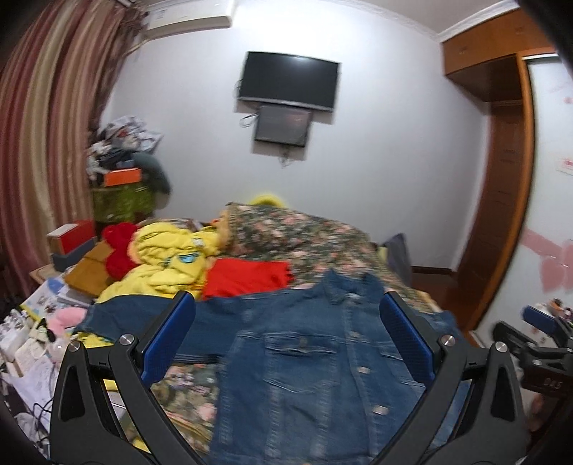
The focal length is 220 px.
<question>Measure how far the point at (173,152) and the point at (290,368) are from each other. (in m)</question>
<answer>Around 1.77 meters.</answer>
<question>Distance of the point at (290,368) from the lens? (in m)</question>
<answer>Maybe 0.31 meters.</answer>
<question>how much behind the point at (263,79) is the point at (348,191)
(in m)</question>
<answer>I'd say 0.37 meters.</answer>
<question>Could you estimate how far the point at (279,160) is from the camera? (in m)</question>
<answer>It's roughly 1.60 meters from the lens.</answer>
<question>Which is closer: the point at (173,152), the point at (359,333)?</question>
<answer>The point at (359,333) is the nearer one.</answer>
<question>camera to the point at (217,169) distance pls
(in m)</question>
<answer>Approximately 1.61 meters.</answer>
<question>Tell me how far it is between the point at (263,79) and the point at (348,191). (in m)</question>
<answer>Just about 1.09 meters.</answer>
